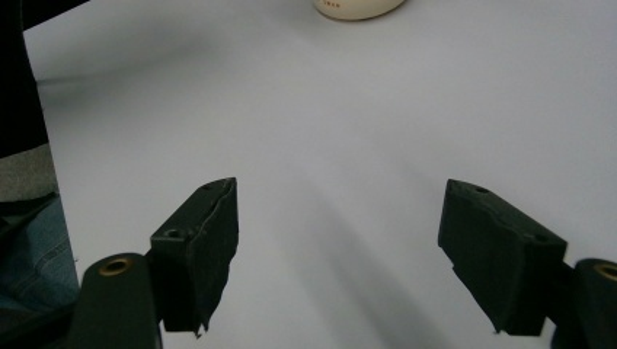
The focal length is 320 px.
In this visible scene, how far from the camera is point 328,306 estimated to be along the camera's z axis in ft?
0.53

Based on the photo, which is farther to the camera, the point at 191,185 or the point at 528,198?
the point at 191,185

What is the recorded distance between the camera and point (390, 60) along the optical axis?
0.26 meters

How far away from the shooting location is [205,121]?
264mm

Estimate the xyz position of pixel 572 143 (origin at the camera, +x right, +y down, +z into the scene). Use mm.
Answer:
(155, -18, 184)

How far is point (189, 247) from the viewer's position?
6.7 centimetres

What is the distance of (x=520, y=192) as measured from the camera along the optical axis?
0.17 metres

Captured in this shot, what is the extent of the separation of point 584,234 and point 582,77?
11.6cm

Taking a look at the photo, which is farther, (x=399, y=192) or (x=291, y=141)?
(x=291, y=141)

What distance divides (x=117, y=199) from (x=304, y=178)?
14.5cm

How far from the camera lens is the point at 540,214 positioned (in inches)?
6.52

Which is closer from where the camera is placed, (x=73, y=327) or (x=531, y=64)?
(x=73, y=327)

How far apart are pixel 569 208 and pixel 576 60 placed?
12.0 cm

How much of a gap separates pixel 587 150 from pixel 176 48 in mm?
364

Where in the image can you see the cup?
(357, 10)

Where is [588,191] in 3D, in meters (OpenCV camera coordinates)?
(0.149, 0.009, 0.167)

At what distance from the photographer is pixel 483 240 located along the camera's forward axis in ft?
0.26

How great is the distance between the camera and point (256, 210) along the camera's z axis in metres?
0.20
